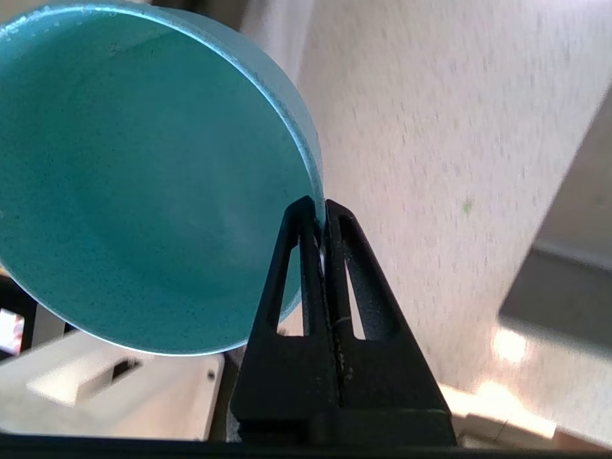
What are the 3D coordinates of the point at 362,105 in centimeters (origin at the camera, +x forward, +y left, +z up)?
(40.6, -5.5, 12.1)

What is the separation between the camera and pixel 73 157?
166mm

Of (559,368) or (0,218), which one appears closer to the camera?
(0,218)

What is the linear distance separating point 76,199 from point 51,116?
3.7cm

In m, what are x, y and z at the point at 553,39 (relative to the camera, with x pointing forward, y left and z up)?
(0.358, -0.209, 0.161)

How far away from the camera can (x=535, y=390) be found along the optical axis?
449 millimetres

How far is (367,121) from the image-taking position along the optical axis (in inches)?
16.09

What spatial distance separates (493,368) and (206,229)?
395 mm

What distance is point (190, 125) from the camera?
0.547ft

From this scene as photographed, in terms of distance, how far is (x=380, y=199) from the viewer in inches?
16.84

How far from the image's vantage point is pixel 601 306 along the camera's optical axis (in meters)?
0.410

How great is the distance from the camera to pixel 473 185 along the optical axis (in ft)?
1.326

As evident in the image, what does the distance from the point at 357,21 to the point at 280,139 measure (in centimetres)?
28.2

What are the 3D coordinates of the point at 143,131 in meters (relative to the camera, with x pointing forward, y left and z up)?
(0.168, 0.068, 0.041)

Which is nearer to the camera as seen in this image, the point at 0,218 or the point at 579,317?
the point at 0,218

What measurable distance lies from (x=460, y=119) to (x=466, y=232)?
11.0 centimetres

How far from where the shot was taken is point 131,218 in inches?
7.23

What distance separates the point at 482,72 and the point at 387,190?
0.443 feet

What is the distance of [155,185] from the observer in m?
0.180

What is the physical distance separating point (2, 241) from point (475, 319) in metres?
0.424
